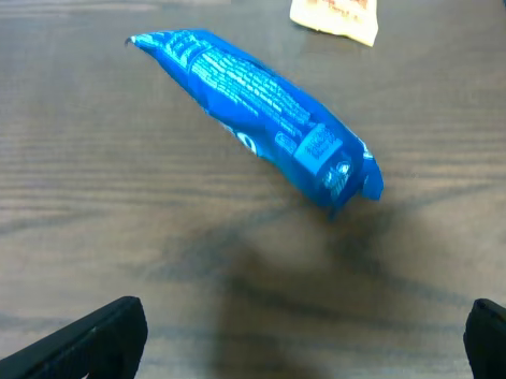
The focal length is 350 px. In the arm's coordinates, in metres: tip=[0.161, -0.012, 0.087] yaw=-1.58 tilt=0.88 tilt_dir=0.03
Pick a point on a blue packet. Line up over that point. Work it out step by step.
Blue packet: pixel (282, 124)
Going straight down, the gripper lands at: (307, 333)
Offset right in the picture: about -0.013 m
Offset up in the picture: about 0.104 m
Picture right, in the arm's axes = (cos(yaw), sin(yaw)) = (cos(-1.58), sin(-1.58)) = (-0.009, -1.000)
Picture up, in the arm's axes = (-sin(yaw), cos(yaw)) = (1.000, -0.009)
Move = offset right * picture right + offset up * picture up = -0.013 * (-0.009, -1.000) + 0.104 * (1.000, -0.009) = (0.104, 0.012) m
Goal = tip + move = (0.161, -0.012) + (0.104, 0.012) = (0.265, 0.000) m
Length of the move = sqrt(0.104^2 + 0.012^2) = 0.105 m
Lined up before the move (within 0.02 m)? 0.105 >= 0.02, so no
